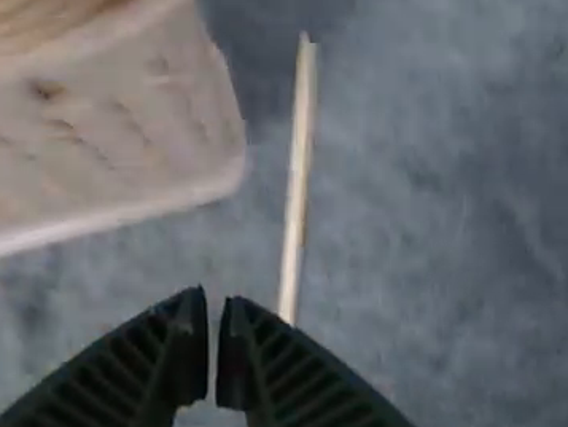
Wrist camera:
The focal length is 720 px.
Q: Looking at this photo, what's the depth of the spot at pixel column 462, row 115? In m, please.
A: Roughly 0.290 m.
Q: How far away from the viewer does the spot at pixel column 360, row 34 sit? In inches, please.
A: Roughly 11.8 in.
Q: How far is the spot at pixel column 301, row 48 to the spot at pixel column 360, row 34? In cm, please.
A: Roughly 2.5 cm.
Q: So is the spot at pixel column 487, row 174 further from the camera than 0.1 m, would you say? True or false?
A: True.
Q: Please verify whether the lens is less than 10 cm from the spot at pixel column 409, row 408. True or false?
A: False.
